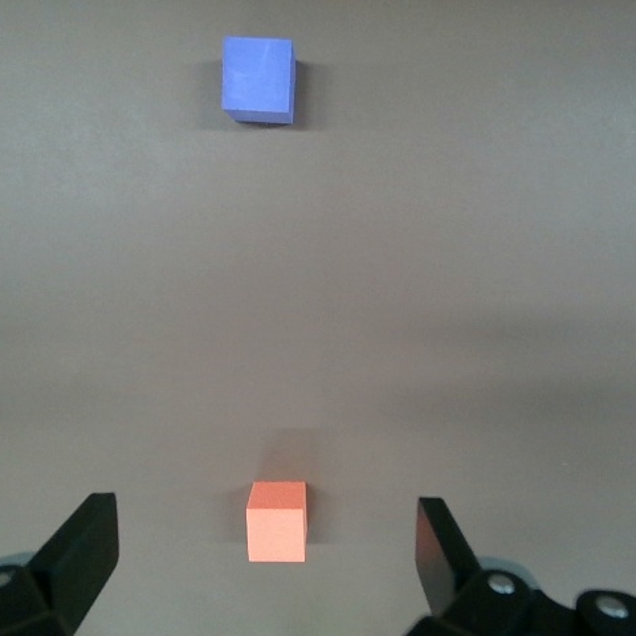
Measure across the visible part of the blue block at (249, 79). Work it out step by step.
Actual size ~ 6.3 cm
Edges: (223, 78), (295, 81)
Apparent size = sqrt((295 - 223)**2 + (81 - 78)**2) = 72 px
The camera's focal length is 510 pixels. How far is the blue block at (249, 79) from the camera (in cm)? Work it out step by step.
Distance from the camera = focal length * actual size / apparent size = 510 * 6.3 / 72 = 44.6 cm
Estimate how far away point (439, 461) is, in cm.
58.0
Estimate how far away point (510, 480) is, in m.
0.58
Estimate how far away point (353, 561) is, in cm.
61.3
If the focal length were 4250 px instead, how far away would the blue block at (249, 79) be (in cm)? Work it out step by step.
Distance from the camera = focal length * actual size / apparent size = 4250 * 6.3 / 72 = 371.9 cm
